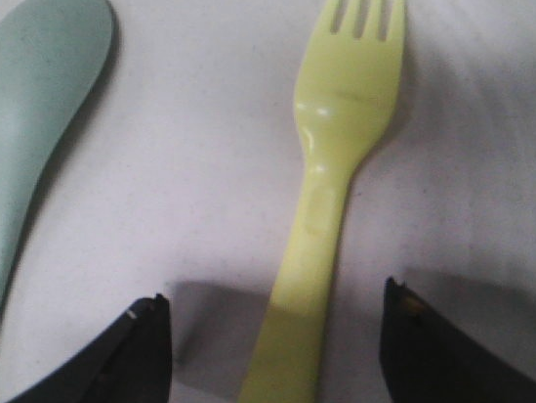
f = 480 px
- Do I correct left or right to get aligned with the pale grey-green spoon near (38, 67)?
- My answer: left.
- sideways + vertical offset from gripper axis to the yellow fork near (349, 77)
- It's 0.018 meters right and 0.056 meters up in the gripper's frame.
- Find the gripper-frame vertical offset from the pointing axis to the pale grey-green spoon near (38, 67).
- Go 0.058 meters up.
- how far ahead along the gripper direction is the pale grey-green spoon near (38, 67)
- Estimated 0.033 meters.
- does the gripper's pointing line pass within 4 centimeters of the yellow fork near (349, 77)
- no
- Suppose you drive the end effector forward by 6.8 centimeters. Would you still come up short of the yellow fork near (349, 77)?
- no
